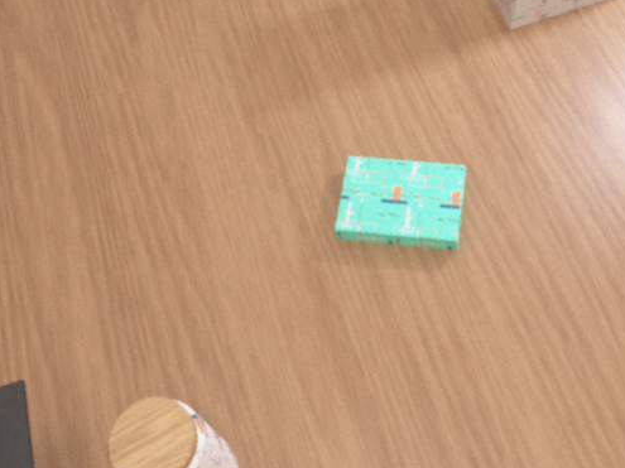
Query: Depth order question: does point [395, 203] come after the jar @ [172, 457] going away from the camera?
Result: Yes
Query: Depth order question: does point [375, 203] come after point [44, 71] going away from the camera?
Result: No
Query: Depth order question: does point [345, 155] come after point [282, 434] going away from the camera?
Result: Yes
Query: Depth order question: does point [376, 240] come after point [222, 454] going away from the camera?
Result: Yes
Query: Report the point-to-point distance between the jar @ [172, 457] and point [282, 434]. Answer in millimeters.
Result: 172 millimeters
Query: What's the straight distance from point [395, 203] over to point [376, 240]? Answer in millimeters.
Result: 45 millimeters
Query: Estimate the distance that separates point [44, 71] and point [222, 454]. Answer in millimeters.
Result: 579 millimeters
